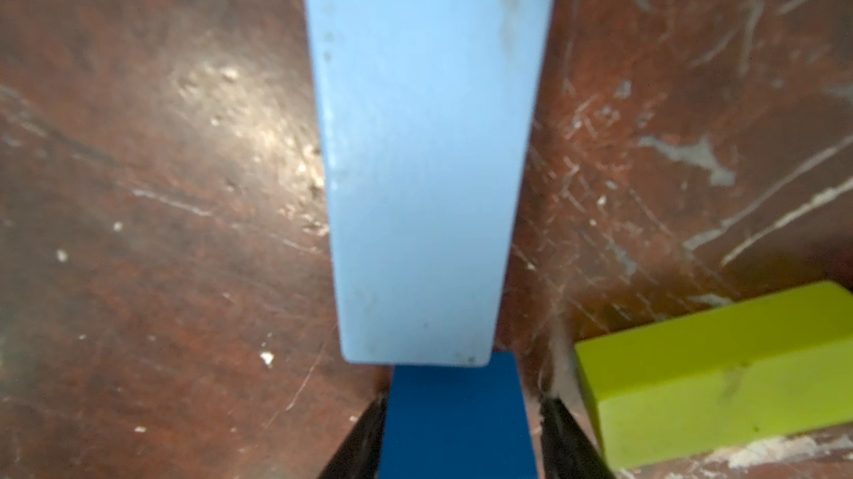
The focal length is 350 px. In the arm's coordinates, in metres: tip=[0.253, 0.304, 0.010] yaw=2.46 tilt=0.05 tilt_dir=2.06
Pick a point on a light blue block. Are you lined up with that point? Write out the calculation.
Light blue block: at (419, 161)
Where the gripper would land: (468, 402)
Offset right in the image ~ -0.007 m
Offset up in the image ~ 0.073 m
Image right, in the arm's axes = (cos(yaw), sin(yaw)) = (cos(2.46), sin(2.46)) = (-0.777, 0.630)
Image up, in the arm's axes = (-sin(yaw), cos(yaw)) = (-0.630, -0.777)
Move = offset right * image right + offset up * image up = -0.007 * (-0.777, 0.630) + 0.073 * (-0.630, -0.777) = (-0.041, -0.061) m
Goal = tip + move = (0.253, 0.304) + (-0.041, -0.061) = (0.212, 0.243) m
Length of the move = sqrt((-0.041)**2 + (-0.061)**2) = 0.073 m
Lined up (within 0.02 m)? 0.073 >= 0.02, so no
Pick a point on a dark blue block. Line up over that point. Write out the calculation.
Dark blue block: at (456, 439)
Where the gripper would land: (468, 402)
Offset right in the image ~ -0.003 m
Offset up in the image ~ 0.021 m (measured in the arm's xy plane; from this camera angle, the point appears below the landing spot)
Image right, in the arm's axes = (cos(yaw), sin(yaw)) = (cos(2.46), sin(2.46)) = (-0.777, 0.630)
Image up, in the arm's axes = (-sin(yaw), cos(yaw)) = (-0.630, -0.777)
Move = offset right * image right + offset up * image up = -0.003 * (-0.777, 0.630) + 0.021 * (-0.630, -0.777) = (-0.011, -0.018) m
Goal = tip + move = (0.253, 0.304) + (-0.011, -0.018) = (0.242, 0.286) m
Length of the move = sqrt((-0.011)**2 + (-0.018)**2) = 0.021 m
Lined up to begin with (within 0.02 m)? 0.021 >= 0.02, so no
